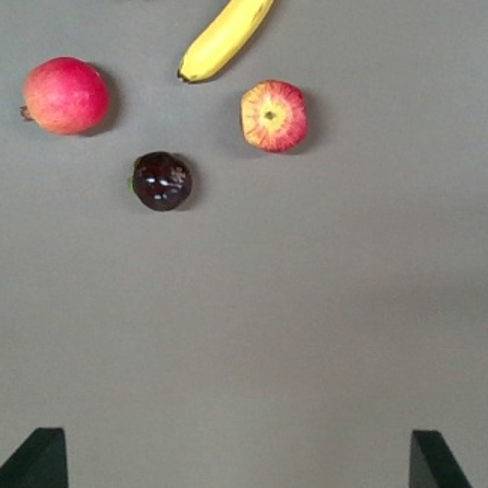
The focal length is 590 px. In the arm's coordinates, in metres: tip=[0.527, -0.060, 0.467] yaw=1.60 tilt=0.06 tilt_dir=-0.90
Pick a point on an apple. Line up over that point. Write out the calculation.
Apple: pixel (273, 118)
Spot straight below the gripper: (287, 242)
Offset right in the picture: about -0.009 m
Offset up in the picture: about 0.127 m
Picture right, in the arm's axes = (cos(yaw), sin(yaw)) = (cos(1.60), sin(1.60)) = (-0.029, 1.000)
Picture up, in the arm's axes = (-sin(yaw), cos(yaw)) = (-1.000, -0.029)
Move = offset right * picture right + offset up * picture up = -0.009 * (-0.029, 1.000) + 0.127 * (-1.000, -0.029) = (-0.127, -0.013) m
New position = tip + move = (0.527, -0.060) + (-0.127, -0.013) = (0.400, -0.073) m
Length of the move = sqrt((-0.127)^2 + (-0.013)^2) = 0.128 m
Already lined up (within 0.02 m)? 0.128 >= 0.02, so no
